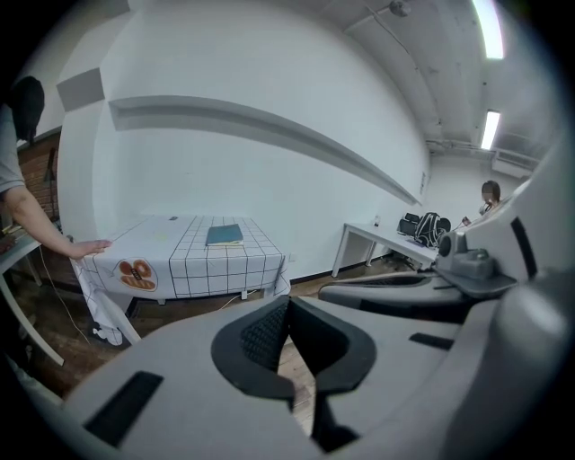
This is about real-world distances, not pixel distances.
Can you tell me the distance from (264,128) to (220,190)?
0.558m

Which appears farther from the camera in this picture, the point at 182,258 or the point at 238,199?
the point at 238,199

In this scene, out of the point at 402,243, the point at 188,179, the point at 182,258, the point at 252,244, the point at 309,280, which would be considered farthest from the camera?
the point at 309,280

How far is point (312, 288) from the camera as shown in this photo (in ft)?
4.736

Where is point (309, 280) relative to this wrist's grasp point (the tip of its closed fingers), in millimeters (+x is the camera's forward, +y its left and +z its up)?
(1468, -252, -567)

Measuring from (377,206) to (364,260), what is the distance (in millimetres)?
948

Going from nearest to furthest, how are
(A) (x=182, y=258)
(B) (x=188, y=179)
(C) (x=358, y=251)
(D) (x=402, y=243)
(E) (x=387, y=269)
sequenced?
(A) (x=182, y=258), (B) (x=188, y=179), (D) (x=402, y=243), (C) (x=358, y=251), (E) (x=387, y=269)

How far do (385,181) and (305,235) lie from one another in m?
1.628

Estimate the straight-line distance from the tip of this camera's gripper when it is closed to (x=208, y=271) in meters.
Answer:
0.399

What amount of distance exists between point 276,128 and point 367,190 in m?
1.371

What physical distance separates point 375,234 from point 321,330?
1564 mm

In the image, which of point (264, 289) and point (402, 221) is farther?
point (402, 221)

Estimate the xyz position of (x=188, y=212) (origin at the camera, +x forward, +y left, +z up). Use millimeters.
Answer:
(800, 680, 118)

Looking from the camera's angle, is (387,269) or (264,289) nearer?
(264,289)

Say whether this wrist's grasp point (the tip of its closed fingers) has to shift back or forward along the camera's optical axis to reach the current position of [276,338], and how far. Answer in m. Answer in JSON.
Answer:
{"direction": "back", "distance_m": 0.029}

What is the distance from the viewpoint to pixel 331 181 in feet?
4.187

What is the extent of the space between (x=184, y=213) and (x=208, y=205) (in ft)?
0.582

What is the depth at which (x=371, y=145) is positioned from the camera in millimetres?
1215

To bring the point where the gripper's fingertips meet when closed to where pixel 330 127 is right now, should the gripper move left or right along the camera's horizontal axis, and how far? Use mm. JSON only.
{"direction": "right", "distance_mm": 331}

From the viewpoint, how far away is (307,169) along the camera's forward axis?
43.91 inches

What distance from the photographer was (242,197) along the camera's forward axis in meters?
0.945

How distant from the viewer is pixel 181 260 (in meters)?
0.348

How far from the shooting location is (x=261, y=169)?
0.944 metres

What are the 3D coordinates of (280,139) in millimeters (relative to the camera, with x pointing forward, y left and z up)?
(927, 56, 692)

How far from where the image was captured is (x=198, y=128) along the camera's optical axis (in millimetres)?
657

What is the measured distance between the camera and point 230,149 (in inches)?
31.52

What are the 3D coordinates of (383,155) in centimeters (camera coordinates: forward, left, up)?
(136.2, -118.1, 92.1)
